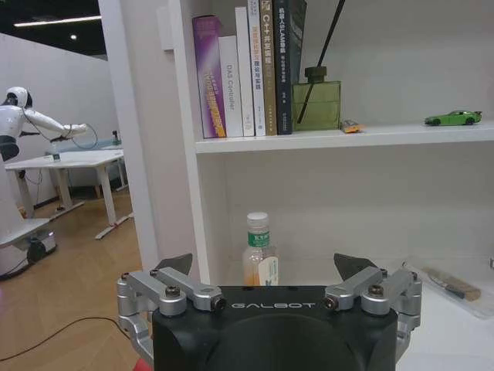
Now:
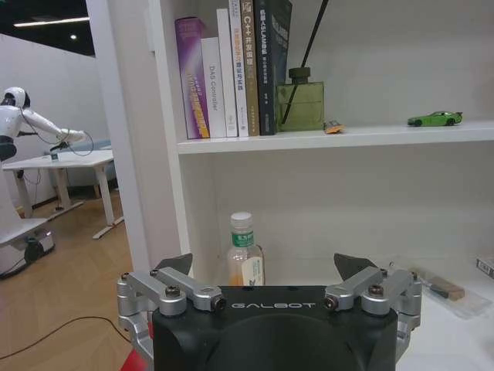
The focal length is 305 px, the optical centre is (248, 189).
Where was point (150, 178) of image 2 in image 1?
[161, 178]
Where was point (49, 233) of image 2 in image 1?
[51, 234]
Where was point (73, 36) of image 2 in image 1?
[73, 36]
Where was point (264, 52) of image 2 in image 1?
[282, 50]
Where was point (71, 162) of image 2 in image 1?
[73, 162]
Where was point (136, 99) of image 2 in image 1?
[147, 98]
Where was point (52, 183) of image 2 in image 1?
[54, 183]
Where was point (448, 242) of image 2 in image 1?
[460, 242]
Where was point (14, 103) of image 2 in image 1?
[16, 103]
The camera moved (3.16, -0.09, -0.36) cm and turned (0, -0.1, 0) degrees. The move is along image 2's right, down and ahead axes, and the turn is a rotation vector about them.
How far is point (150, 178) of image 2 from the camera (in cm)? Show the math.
Match in image 1: (161, 178)
Lens distortion: small
With the camera's turn undone = (161, 178) rotated by (0, 0.1, 0) degrees = (162, 178)
Shift in x = 162 - 150 = 12 px
Pixels from centre = 162 - 248 = -86 px
Depth = (focal length * move right - pixels from centre * move ahead) / shift = (305 * 3.16 - (-86) * (-0.36)) / 12 = (963.8 - 30.96) / 12 = 932.84 / 12 = 77.7 cm
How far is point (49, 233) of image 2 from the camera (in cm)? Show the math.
Match in image 1: (51, 234)
Lens distortion: small
With the camera's turn undone = (51, 234) rotated by (0, 0.1, 0) degrees = (52, 234)
Shift in x = 52 - 49 = 3 px, too small to triangulate
Estimated depth ≈ 268.1 cm
